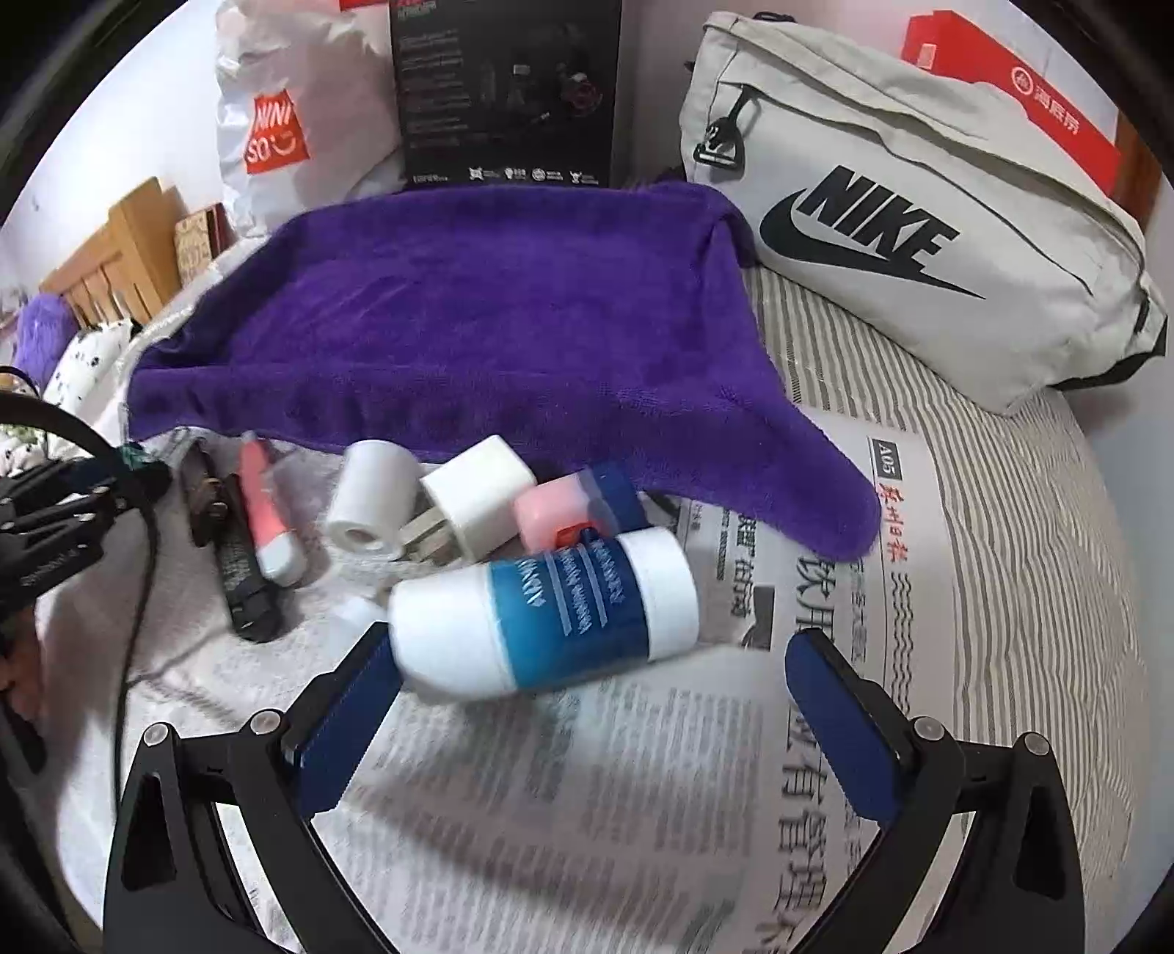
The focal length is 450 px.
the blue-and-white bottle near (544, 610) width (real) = 3.5 cm
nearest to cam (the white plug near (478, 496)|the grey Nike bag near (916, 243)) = The white plug
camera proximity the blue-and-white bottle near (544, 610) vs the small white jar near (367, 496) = The blue-and-white bottle
